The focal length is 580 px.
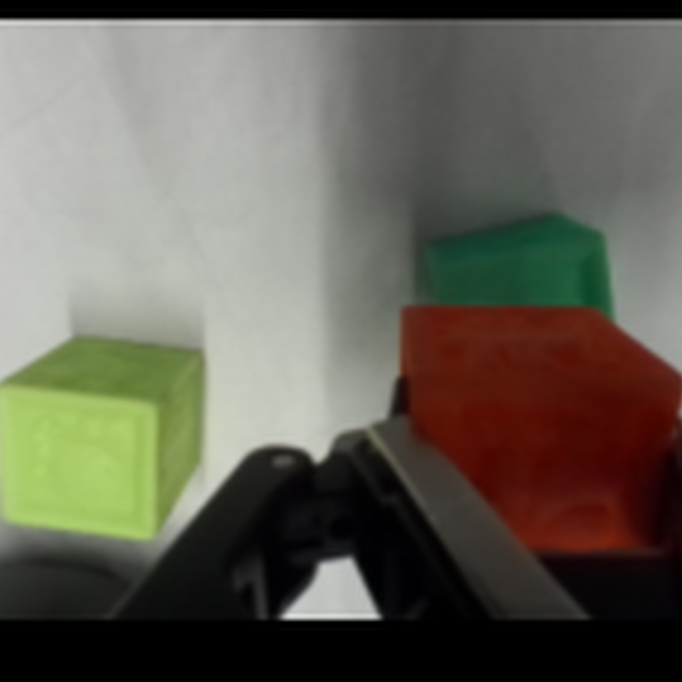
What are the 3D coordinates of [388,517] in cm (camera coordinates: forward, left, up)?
(9.7, -0.8, -3.0)

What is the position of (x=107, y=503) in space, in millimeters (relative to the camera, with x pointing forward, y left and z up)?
(215, 83, -58)

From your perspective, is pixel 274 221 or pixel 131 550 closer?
pixel 274 221

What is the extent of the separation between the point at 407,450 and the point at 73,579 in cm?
21.4

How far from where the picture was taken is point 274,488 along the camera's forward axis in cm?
10.3

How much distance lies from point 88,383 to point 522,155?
0.582 feet

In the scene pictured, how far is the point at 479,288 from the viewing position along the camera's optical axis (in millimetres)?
179

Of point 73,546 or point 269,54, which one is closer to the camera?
point 269,54

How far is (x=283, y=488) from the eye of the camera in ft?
0.343

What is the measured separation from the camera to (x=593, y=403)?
107 millimetres

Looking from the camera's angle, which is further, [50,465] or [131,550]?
[131,550]

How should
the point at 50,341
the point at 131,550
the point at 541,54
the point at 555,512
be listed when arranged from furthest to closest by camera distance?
the point at 131,550
the point at 50,341
the point at 541,54
the point at 555,512

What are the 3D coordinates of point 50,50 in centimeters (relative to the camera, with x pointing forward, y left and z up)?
(21.7, 10.5, 10.6)

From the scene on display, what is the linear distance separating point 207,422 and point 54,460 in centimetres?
6.1

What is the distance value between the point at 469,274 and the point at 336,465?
3.45 inches

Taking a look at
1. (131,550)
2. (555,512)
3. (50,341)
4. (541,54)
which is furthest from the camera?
(131,550)

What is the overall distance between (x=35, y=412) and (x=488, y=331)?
158mm

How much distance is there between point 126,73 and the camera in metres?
0.216

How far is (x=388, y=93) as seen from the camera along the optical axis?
0.684ft

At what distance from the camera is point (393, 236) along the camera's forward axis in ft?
0.733

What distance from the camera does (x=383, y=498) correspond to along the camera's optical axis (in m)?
0.099

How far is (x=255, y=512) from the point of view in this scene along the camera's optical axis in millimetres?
98

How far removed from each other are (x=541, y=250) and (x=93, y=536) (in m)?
0.236
